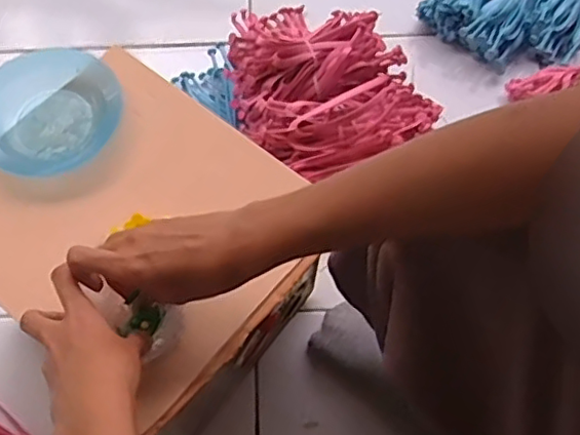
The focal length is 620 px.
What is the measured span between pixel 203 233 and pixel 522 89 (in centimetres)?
56.4

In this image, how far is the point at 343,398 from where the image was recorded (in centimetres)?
67.7

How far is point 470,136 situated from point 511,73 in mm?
645

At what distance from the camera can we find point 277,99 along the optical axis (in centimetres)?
74.9

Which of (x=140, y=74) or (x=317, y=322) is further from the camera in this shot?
(x=317, y=322)

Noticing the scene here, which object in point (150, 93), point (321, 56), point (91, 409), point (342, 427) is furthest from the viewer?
point (321, 56)

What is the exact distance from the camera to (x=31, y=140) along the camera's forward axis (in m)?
0.52

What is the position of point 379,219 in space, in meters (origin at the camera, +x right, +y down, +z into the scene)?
(0.048, 0.001, 0.341)

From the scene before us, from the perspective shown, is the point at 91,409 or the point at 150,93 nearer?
the point at 91,409

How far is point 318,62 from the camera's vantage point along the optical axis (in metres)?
0.77

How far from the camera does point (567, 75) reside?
80.1cm

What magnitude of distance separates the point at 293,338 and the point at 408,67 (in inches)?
14.11

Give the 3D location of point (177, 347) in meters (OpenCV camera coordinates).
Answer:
(-0.083, 0.095, 0.450)

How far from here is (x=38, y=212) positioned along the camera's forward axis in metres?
0.49

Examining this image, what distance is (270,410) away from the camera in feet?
2.23

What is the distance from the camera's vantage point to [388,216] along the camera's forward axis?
33.9cm

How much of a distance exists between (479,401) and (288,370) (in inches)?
11.87

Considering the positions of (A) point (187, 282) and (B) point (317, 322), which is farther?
(B) point (317, 322)

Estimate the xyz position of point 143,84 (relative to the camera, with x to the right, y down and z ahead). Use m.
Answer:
(-0.132, -0.119, 0.543)

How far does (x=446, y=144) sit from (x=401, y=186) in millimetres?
31

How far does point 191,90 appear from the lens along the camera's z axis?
2.699 feet

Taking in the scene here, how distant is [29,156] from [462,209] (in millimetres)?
364

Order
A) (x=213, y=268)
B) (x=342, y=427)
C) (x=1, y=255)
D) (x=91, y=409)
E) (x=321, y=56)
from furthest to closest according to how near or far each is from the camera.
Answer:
(x=321, y=56), (x=342, y=427), (x=1, y=255), (x=213, y=268), (x=91, y=409)
